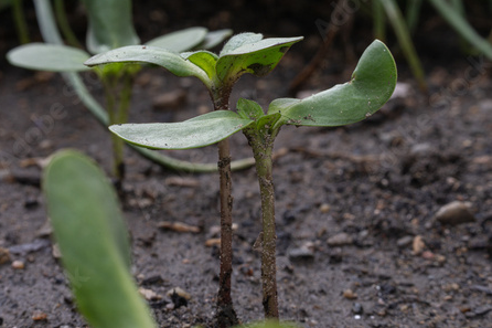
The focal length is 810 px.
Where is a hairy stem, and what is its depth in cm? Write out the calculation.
Pixel: (226, 225)
Edges: (224, 91), (226, 327)
Span in pixels = √((226 - 224)² + (327 - 91)²) = 236 px
True span ≈ 5.4 cm
Depth = focal length × true span / span in pixels = 810 × 5.4 / 236 = 18.5 cm
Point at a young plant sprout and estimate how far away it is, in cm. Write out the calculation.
Pixel: (267, 129)
Edges: (130, 143), (395, 74)
Span in pixels = √((395 - 130)² + (143 - 74)²) = 274 px
True span ≈ 5.4 cm
Depth = focal length × true span / span in pixels = 810 × 5.4 / 274 = 16.0 cm
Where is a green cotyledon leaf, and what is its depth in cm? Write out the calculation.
Pixel: (183, 131)
Edges: (113, 131), (252, 122)
Span in pixels = √((252 - 113)² + (131 - 122)²) = 139 px
True span ≈ 2.6 cm
Depth = focal length × true span / span in pixels = 810 × 2.6 / 139 = 15.2 cm
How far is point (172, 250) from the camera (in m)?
0.227
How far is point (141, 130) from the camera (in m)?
0.152
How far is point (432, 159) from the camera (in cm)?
26.3
